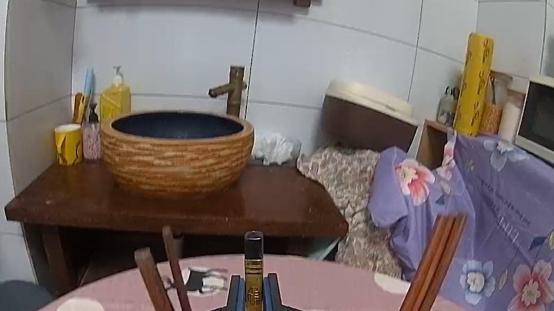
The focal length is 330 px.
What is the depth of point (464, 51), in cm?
104.3
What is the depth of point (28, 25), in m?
0.589
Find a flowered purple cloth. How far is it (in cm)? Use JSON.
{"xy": [510, 194], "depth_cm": 72.0}
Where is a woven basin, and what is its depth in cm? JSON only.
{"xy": [167, 152], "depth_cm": 64.0}
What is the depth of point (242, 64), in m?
0.993
